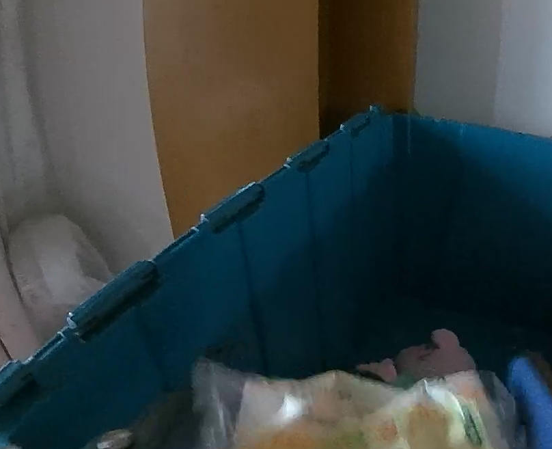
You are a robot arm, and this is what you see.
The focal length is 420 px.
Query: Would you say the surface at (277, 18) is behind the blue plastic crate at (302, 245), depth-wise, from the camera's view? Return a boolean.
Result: True
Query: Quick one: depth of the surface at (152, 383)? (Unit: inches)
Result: The surface at (152, 383) sits about 9.3 inches away.
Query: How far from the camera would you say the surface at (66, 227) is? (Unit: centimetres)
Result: Around 98.0 centimetres.
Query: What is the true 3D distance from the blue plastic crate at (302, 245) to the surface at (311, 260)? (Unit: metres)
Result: Looks like 0.025 metres.
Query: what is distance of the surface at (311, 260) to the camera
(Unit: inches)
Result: It's roughly 15.7 inches from the lens.
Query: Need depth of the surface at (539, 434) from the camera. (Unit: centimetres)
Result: About 7.3 centimetres.
